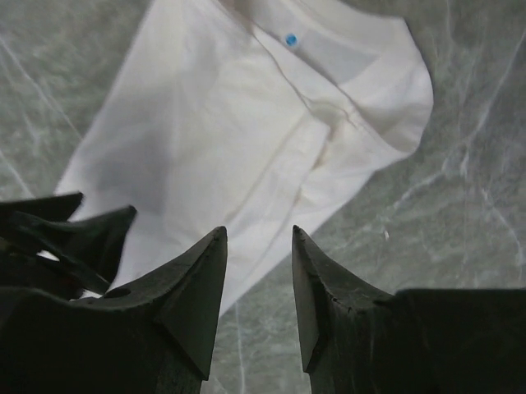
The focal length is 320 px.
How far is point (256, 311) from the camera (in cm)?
37.2
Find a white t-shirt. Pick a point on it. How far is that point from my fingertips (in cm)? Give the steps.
Where the fingertips would meet: at (258, 235), depth ~ 14.9 cm
White t-shirt: at (251, 114), depth ~ 30.1 cm
Forward = object depth - fingertip depth = 30.1 - 14.9 = 15.2 cm
Right of the fingertips ~ -1.2 cm
Down from the fingertips ~ -9.4 cm
Total distance = sqrt(forward**2 + right**2 + down**2) = sqrt(15.2**2 + (-1.2)**2 + (-9.4)**2) = 17.9 cm
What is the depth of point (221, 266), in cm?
13.5
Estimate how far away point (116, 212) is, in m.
0.29
